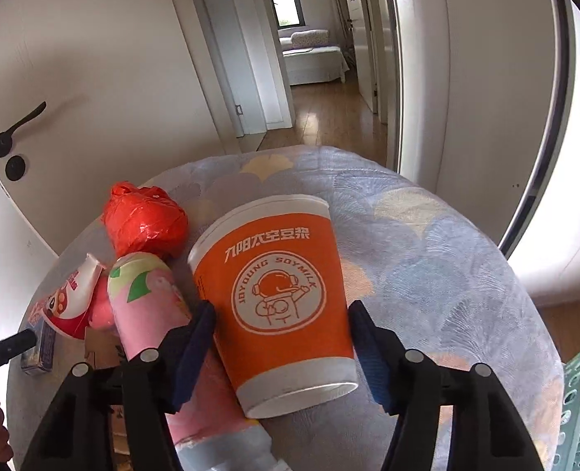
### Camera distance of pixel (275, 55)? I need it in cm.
169

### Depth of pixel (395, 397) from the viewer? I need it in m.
0.06

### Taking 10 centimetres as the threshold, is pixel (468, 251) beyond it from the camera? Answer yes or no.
Yes

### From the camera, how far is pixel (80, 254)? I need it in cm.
24

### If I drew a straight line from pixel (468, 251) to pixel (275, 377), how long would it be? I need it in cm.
15

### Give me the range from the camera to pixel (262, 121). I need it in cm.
216

